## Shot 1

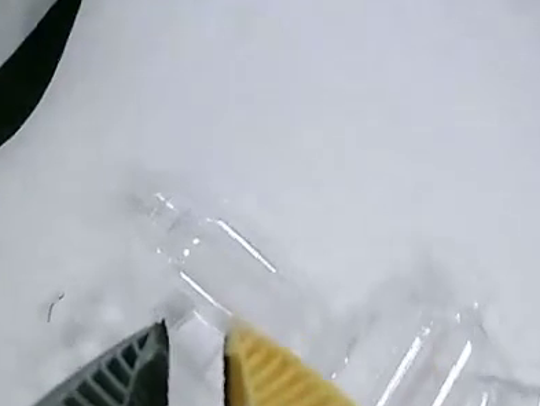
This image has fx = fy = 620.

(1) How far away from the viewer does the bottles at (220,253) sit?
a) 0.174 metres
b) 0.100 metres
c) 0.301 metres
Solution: c
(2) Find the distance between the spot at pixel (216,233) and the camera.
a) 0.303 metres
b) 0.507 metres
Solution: a
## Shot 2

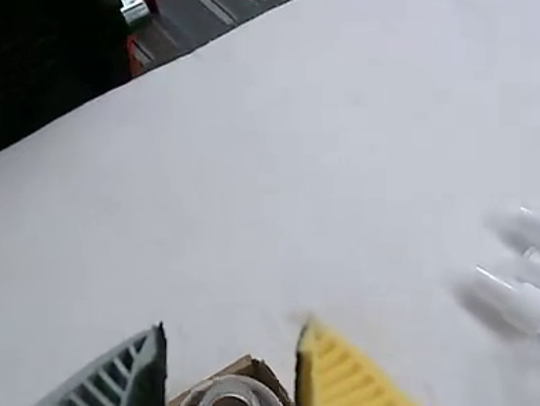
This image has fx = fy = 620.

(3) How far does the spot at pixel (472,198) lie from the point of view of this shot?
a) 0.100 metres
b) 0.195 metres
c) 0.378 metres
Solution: c
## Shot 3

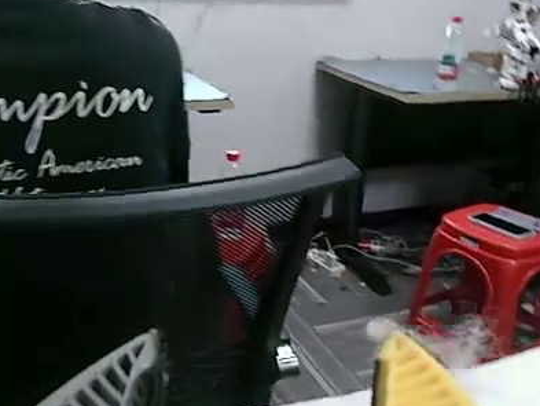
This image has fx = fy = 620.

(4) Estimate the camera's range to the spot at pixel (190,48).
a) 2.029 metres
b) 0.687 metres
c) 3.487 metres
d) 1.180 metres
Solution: a
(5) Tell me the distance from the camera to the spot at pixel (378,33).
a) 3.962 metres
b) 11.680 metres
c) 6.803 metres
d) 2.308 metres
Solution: d
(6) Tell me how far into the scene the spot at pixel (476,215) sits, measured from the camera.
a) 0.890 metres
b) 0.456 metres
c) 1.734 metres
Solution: c
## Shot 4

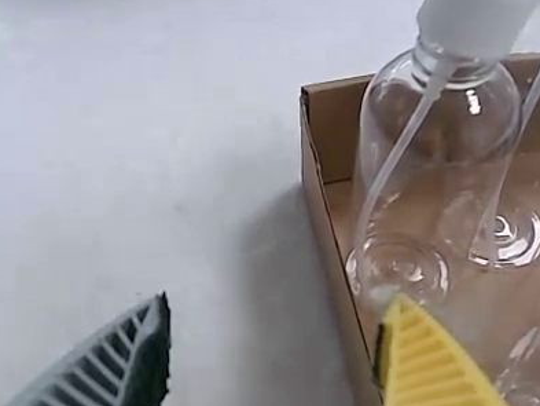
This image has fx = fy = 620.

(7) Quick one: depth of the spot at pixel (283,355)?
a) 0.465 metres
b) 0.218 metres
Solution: b
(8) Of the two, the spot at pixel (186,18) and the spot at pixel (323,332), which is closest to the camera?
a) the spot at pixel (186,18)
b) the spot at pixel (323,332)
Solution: b
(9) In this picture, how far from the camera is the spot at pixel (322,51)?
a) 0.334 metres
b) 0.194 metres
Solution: a
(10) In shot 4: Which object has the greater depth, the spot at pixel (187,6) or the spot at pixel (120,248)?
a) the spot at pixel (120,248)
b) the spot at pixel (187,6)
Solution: b
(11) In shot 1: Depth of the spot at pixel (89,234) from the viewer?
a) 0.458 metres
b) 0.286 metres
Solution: b
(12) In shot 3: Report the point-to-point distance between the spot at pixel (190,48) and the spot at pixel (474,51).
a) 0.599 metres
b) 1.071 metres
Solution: b
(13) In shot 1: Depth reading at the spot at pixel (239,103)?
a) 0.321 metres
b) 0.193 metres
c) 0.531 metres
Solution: a
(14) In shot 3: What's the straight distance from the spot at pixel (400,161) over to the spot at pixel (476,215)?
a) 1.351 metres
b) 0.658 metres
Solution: b
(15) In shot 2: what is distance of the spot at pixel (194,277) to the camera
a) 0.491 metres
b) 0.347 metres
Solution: b
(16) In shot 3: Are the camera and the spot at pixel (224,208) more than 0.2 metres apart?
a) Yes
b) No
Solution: a
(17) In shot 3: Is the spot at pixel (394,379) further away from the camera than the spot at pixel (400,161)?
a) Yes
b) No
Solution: b
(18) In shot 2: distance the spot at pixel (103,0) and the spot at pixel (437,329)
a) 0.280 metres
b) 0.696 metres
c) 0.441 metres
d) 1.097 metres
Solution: c
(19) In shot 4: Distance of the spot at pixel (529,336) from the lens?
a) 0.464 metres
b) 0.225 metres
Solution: b
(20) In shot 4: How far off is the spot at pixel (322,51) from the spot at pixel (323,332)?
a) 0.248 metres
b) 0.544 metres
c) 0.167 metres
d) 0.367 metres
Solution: c
